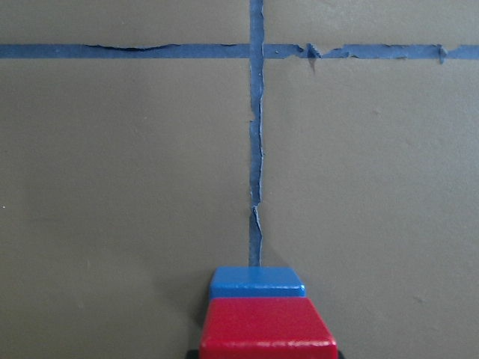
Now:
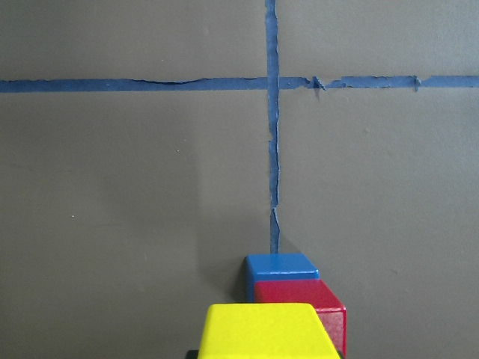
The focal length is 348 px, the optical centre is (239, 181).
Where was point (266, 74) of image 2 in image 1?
[248, 40]
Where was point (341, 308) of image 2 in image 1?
[329, 342]
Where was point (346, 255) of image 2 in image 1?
[350, 274]
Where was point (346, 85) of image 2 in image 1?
[350, 55]
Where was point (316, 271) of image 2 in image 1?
[301, 286]
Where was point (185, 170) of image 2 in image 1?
[144, 154]
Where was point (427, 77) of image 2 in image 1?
[455, 46]
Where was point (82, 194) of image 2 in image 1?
[17, 180]
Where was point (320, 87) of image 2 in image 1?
[316, 56]
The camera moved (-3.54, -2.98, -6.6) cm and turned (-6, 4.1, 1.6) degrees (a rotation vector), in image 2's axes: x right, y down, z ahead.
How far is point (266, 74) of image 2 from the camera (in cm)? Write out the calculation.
Match in image 1: (248, 40)
Lens distortion: small
With the camera's turn undone = (248, 40) rotated by (6, -4.1, -1.6) degrees = (218, -5)
Disparity in y = -5 - 74 = -79 px
Pixels from centre = -5 - 181 = -186 px
Depth = (focal length * move down - pixels from centre * move ahead) / disparity = (348 * (-2.98) - (-186) * (-6.6)) / (-79) = (-1037.04 - 1227.6) / (-79) = -2264.64 / (-79) = 28.7 cm
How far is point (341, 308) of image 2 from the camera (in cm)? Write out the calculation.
Match in image 1: (329, 342)
Lens distortion: small
With the camera's turn undone = (329, 342) rotated by (6, -4.1, -1.6) degrees = (303, 295)
Disparity in x = 303 - 341 = -38 px
Pixels from centre = 303 - 239 = 64 px
Depth = (focal length * move right - pixels from centre * move ahead) / disparity = (348 * (-3.54) - 64 * (-6.6)) / (-38) = (-1231.92 - (-422.4)) / (-38) = -809.52 / (-38) = 21.3 cm
